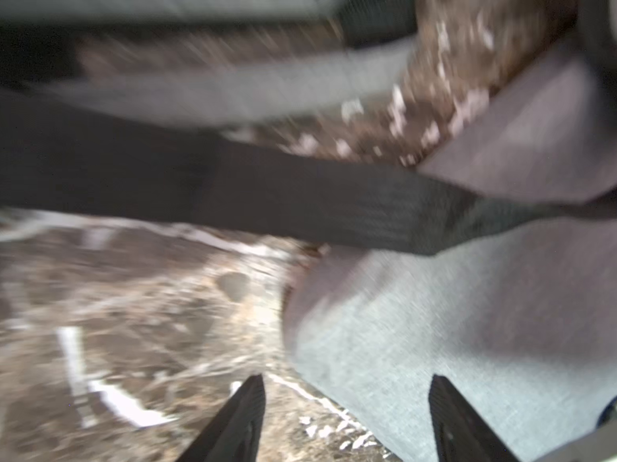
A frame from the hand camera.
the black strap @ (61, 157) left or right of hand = left
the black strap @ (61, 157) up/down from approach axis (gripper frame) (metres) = 0.07 up
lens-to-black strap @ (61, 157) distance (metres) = 0.09
